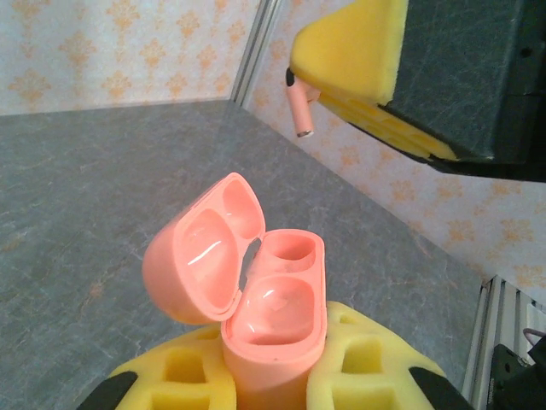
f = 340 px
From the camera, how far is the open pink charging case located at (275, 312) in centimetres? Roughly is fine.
roughly 8 cm
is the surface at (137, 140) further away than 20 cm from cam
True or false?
true
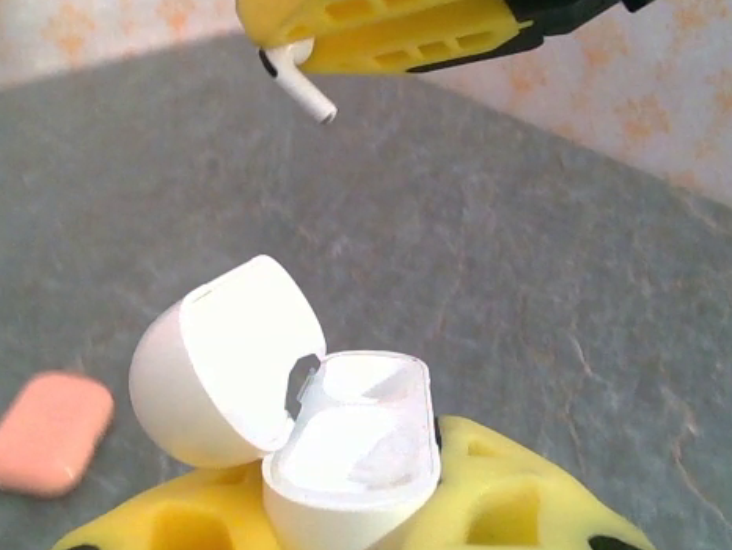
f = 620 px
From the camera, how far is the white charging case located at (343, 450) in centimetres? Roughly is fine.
roughly 8 cm
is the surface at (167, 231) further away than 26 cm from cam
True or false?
true
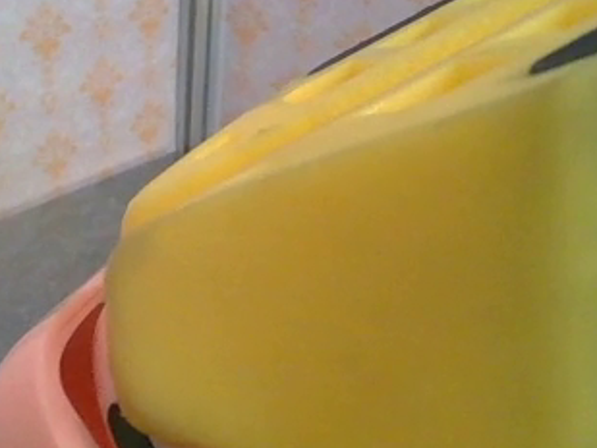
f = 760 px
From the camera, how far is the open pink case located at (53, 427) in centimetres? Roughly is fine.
roughly 5 cm
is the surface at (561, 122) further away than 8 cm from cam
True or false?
false
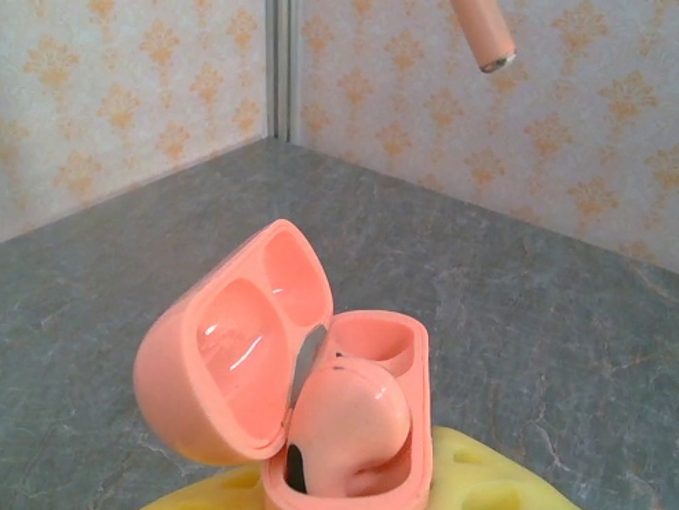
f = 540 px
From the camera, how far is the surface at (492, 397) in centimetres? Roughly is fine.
roughly 42 cm
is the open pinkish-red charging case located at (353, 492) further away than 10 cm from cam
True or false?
false
